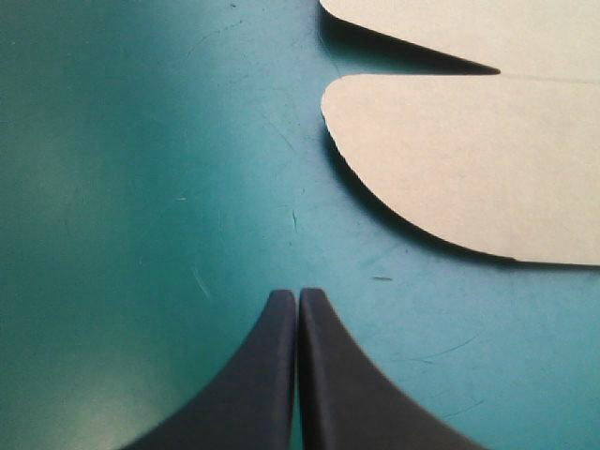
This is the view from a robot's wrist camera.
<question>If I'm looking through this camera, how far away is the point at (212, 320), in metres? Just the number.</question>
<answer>0.218</answer>
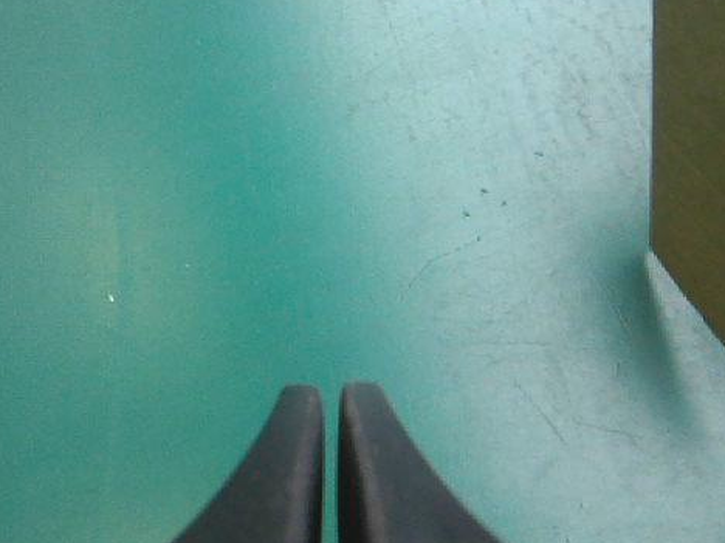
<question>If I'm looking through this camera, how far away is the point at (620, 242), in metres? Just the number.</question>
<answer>0.336</answer>
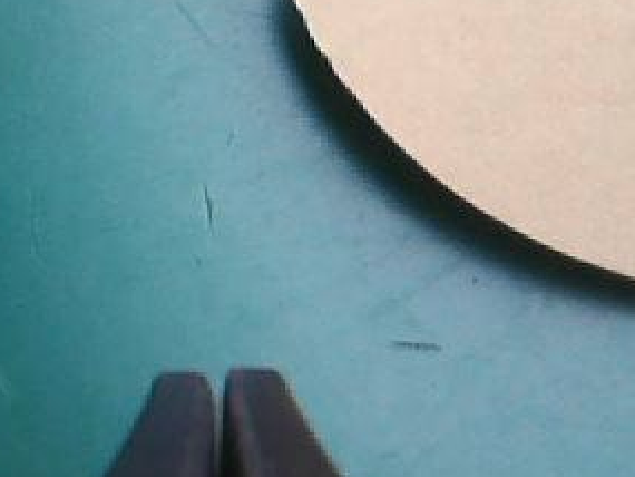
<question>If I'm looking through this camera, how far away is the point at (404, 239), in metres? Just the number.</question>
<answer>0.237</answer>
